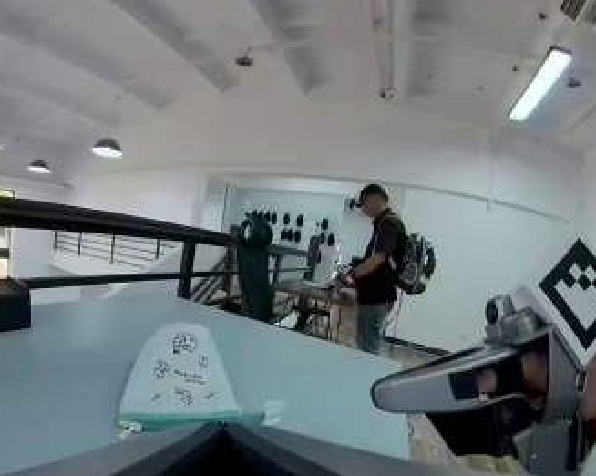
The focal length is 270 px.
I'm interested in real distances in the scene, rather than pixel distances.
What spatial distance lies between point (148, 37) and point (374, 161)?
12.384ft

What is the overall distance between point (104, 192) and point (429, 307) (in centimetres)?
685.4

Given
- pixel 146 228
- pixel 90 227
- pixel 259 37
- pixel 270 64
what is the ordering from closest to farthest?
1. pixel 90 227
2. pixel 146 228
3. pixel 259 37
4. pixel 270 64

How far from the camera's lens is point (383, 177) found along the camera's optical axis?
4.33 metres

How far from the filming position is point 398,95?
4.21 m

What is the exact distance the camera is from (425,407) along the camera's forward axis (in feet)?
0.56

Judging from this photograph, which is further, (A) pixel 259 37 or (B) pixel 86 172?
(B) pixel 86 172

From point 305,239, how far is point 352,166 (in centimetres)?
207.8

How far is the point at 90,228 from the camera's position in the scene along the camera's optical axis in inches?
27.54

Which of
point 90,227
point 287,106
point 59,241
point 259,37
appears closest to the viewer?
point 90,227

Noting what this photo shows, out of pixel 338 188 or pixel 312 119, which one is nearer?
pixel 312 119

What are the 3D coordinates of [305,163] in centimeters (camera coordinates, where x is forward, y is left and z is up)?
(459.9, -13.8, 121.1)

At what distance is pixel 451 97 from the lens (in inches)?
163.29

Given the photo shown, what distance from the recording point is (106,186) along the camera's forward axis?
5427mm

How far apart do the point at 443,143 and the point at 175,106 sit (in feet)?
15.86

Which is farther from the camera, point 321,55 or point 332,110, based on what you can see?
point 332,110

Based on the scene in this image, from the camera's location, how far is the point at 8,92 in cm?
301.1

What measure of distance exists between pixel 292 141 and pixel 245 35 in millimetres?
1770

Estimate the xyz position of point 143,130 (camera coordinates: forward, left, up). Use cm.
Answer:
(528.7, 317.3, 246.2)

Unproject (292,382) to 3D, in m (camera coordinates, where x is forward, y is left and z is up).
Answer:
(0.443, 0.001, -0.248)

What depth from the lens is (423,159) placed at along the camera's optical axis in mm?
4212

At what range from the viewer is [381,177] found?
4.33m

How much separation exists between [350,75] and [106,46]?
3.67 meters
